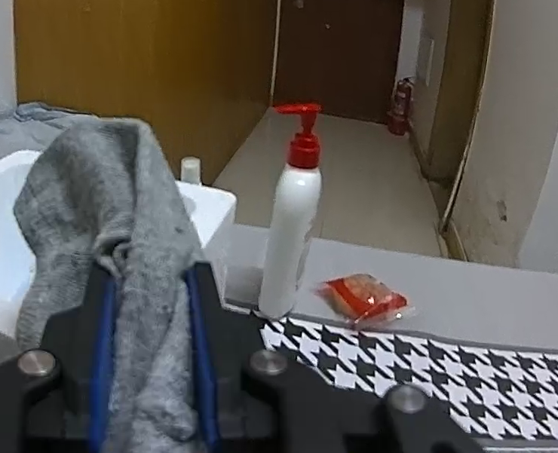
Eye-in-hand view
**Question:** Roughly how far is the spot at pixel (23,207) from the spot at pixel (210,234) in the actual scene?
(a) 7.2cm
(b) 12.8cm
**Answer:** (b)

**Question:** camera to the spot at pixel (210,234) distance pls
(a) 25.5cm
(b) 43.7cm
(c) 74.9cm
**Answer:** (a)

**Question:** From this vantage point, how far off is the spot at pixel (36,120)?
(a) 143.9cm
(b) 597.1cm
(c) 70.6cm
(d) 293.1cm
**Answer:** (a)

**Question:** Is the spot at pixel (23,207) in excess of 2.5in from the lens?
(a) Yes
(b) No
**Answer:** (a)

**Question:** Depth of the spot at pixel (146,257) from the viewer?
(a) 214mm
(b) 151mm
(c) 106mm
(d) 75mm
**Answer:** (c)

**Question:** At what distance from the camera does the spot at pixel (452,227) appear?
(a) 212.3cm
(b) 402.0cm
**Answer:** (a)

